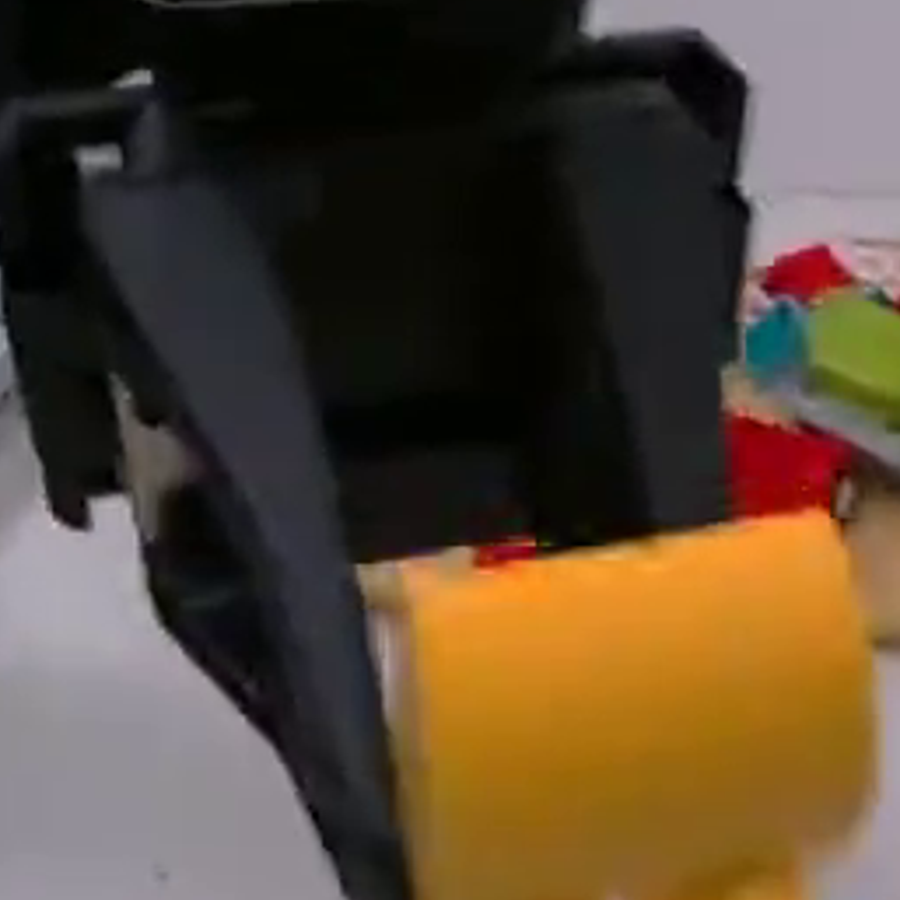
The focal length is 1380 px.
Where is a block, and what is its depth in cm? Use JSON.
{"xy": [628, 702], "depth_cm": 11.7}
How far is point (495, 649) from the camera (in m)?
0.118
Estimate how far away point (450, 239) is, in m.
0.179
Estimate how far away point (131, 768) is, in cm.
43.6
